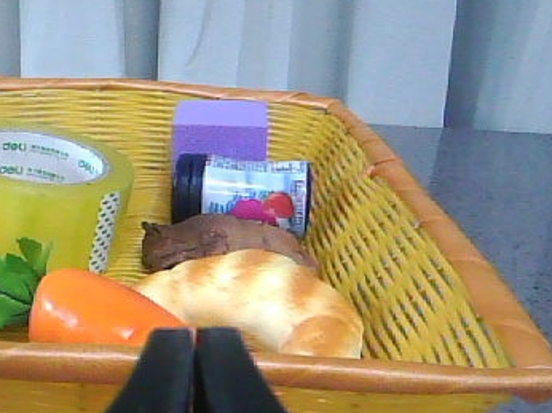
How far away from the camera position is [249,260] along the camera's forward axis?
1.119 ft

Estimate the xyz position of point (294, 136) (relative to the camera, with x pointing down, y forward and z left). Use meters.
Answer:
(-0.050, 0.567, -0.013)

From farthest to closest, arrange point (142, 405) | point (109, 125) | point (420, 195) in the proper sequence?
point (109, 125) → point (420, 195) → point (142, 405)

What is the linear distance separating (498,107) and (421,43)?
99 millimetres

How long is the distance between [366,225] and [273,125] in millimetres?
180

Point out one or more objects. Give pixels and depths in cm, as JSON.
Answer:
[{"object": "carrot", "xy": [102, 306], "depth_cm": 29.5}]

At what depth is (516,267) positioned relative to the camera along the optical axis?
0.48 meters

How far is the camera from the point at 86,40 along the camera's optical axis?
0.67m

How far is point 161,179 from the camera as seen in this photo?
53.2cm

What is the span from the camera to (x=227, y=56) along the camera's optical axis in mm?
685

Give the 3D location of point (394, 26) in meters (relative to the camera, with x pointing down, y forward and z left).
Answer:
(-0.158, 0.702, -0.103)

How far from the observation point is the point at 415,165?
25.22 inches

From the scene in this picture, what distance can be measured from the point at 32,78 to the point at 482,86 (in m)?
0.42

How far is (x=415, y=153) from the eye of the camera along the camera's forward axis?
66.7 centimetres

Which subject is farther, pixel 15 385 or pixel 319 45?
pixel 319 45

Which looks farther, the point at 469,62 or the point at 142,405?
the point at 469,62

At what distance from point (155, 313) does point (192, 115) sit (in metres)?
0.21

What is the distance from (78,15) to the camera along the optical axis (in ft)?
2.16
